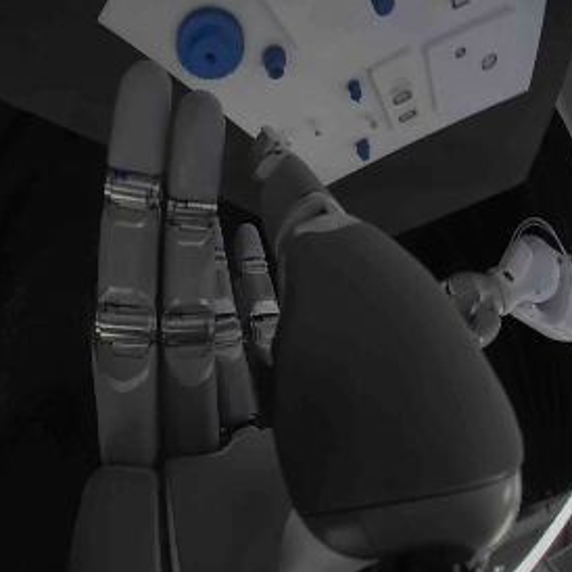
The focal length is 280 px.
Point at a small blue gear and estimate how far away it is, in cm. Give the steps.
Pixel: (209, 40)
Endpoints: (209, 7), (209, 78)
Apparent size = 78 − 7 = 71 px
Real size ≈ 5.3 cm
Distance from the camera = focal length × real size / apparent size = 280 × 5.3 / 71 = 20.9 cm
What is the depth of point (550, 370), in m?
1.17
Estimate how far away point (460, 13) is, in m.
0.22
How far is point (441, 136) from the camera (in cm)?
41.5
